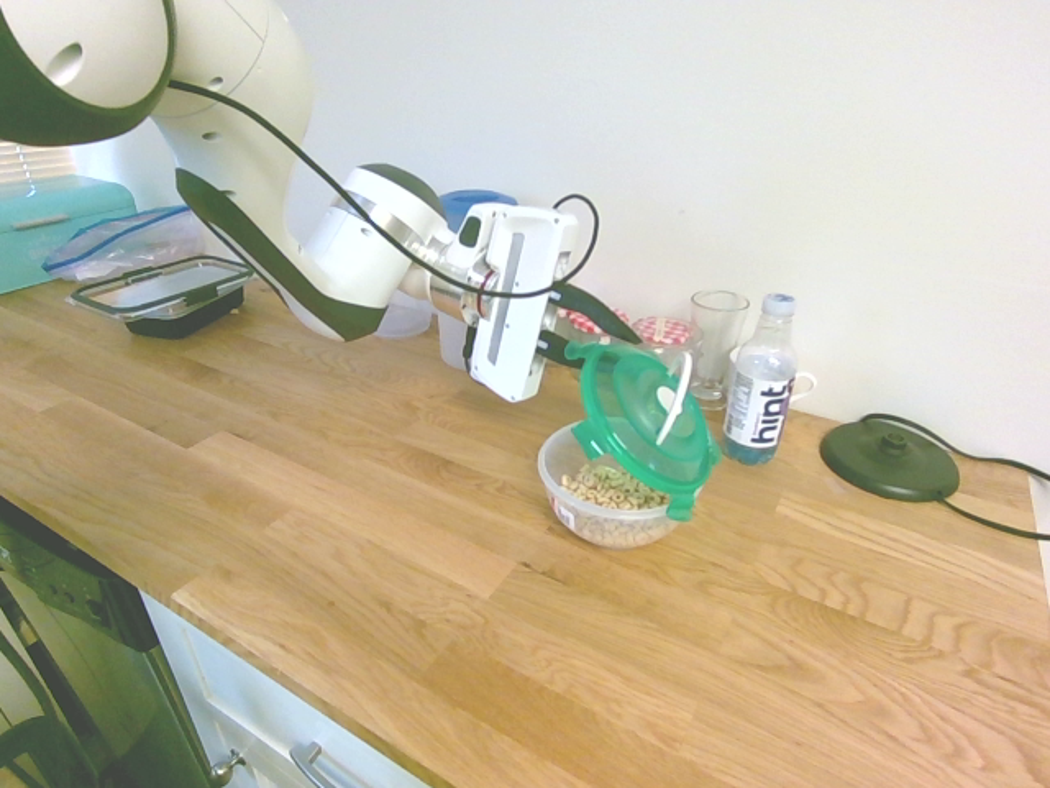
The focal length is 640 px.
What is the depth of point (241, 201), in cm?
45.2
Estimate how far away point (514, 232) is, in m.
0.63
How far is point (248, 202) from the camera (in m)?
0.46
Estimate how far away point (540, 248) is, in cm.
61.0
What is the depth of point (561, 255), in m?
0.63
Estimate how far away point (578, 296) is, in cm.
62.1
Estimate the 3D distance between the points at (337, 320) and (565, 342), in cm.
21.7
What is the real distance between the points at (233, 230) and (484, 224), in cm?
23.9
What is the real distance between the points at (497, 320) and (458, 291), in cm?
5.1
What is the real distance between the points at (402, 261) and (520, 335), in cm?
13.7
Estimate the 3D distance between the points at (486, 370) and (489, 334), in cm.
3.9
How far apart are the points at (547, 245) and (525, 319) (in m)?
0.08
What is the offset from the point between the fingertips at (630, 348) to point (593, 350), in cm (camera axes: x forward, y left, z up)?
1.1, 3.4, -0.1
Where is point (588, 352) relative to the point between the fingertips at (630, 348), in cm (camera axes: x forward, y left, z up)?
1.4, 3.9, -0.2
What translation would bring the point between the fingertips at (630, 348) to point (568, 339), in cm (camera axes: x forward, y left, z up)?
2.3, 5.7, 1.1
